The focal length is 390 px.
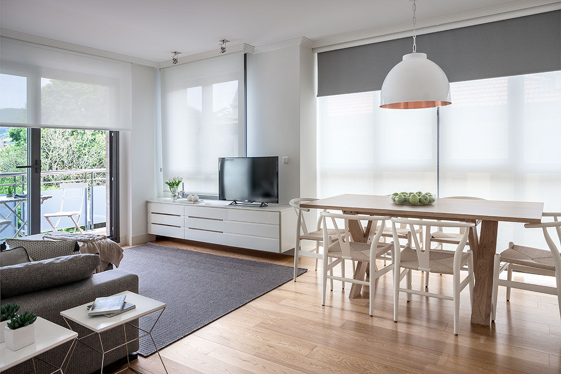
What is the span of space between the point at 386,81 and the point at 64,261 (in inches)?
101

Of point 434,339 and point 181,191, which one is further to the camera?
point 181,191

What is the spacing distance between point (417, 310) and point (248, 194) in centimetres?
263

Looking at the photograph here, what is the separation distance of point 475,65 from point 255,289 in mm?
3222

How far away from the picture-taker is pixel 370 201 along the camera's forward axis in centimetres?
371

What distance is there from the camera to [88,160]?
6.27 m

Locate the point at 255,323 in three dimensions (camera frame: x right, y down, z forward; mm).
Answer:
(-194, 1035, 2982)

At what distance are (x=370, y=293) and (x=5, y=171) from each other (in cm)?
432

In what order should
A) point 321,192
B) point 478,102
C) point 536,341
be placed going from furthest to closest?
1. point 321,192
2. point 478,102
3. point 536,341

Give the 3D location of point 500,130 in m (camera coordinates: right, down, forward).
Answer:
(2.28, -0.58, 4.06)

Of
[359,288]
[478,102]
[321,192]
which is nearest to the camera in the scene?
[359,288]

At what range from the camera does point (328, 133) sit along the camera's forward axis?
5172 mm

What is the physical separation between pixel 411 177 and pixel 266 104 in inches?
81.4

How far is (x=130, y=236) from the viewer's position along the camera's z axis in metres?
5.79

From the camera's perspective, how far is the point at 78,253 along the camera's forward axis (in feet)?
8.52

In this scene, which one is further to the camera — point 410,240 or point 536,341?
point 410,240

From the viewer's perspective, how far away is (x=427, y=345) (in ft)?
8.49

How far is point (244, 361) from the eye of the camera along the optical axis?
2408 mm

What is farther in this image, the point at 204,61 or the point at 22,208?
the point at 204,61

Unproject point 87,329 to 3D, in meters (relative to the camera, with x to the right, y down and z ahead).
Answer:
(-1.05, 0.78, 2.14)

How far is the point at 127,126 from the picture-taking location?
5.62m

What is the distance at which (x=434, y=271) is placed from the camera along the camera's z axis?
281cm

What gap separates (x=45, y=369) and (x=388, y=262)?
3698 millimetres
